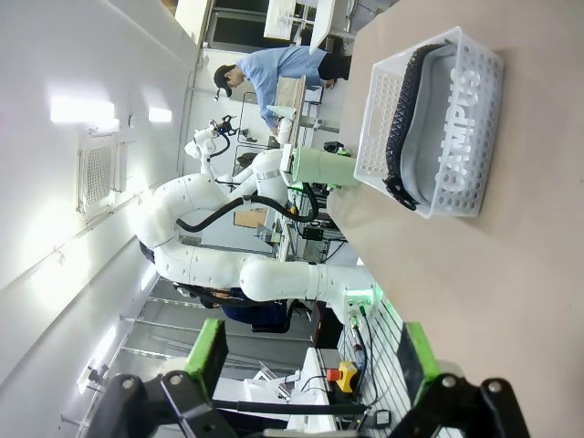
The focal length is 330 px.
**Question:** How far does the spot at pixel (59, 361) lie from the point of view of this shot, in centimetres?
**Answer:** Somewhere near 211.0 cm.

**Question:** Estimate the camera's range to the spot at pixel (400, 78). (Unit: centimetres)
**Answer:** It's roughly 53.8 cm from the lens.

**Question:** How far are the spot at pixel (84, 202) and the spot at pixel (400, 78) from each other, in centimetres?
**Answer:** About 269.9 cm apart.

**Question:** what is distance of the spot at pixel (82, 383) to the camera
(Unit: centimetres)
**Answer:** The spot at pixel (82, 383) sits about 240.2 cm away.

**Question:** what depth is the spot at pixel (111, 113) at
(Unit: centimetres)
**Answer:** Close to 265.7 cm.

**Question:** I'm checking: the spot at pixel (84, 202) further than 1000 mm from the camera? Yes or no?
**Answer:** yes

